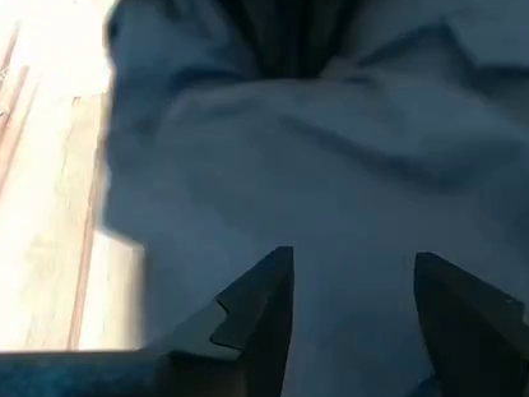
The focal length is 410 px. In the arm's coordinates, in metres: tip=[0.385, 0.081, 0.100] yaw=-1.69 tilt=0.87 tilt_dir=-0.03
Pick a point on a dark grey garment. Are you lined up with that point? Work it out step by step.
Dark grey garment: at (462, 87)
Spot straight below the gripper: (363, 339)
Gap right in the picture ≈ 0.052 m
Gap up in the picture ≈ 0.098 m
Picture right, in the arm's axes = (cos(yaw), sin(yaw)) = (cos(-1.69), sin(-1.69)) = (-0.119, -0.993)
Picture up, in the arm's axes = (-sin(yaw), cos(yaw)) = (0.993, -0.119)
Move = gap right × picture right + gap up × picture up = 0.052 × (-0.119, -0.993) + 0.098 × (0.993, -0.119) = (0.091, -0.063) m
Target = tip + move = (0.385, 0.081) + (0.091, -0.063) = (0.476, 0.018) m
Distance to move = √(0.091² + (-0.063)²) = 0.111 m
Lined up (within 0.02 m)? 0.111 ≥ 0.02, so no
